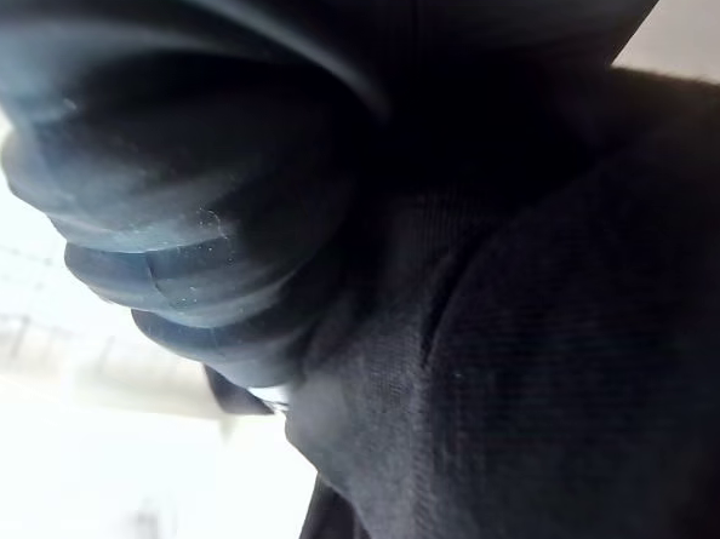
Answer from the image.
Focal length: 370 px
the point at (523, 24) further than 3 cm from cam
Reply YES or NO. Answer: YES
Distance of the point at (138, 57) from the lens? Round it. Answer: ~4 cm
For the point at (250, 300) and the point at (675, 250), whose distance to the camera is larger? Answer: The point at (250, 300)
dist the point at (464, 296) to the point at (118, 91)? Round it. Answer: ~5 cm
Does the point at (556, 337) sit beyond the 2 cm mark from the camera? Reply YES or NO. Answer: YES
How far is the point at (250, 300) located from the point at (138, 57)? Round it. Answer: ~4 cm
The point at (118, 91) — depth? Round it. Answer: ~5 cm
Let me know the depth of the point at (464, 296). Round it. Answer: ~5 cm
